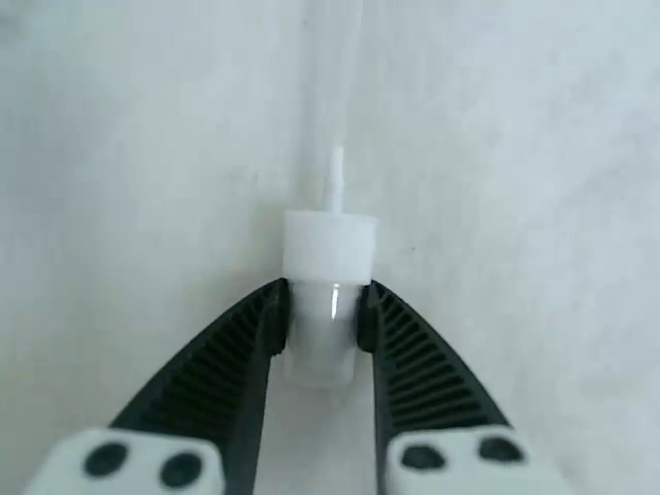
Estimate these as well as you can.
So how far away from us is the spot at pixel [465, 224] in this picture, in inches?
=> Estimated at 5.3in.
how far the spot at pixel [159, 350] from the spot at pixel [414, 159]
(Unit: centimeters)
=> Just about 9.7cm.
